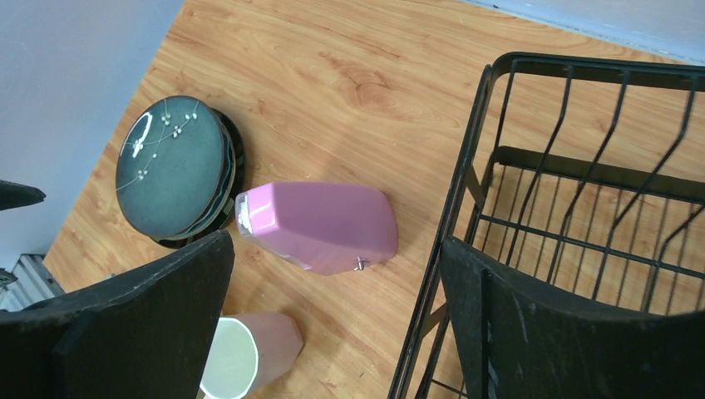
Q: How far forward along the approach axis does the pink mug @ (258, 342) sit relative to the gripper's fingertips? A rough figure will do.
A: 0.03 m
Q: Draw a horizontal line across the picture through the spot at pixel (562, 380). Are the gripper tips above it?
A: yes
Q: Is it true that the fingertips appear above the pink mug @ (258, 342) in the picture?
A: yes
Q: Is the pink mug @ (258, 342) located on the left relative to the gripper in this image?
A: yes
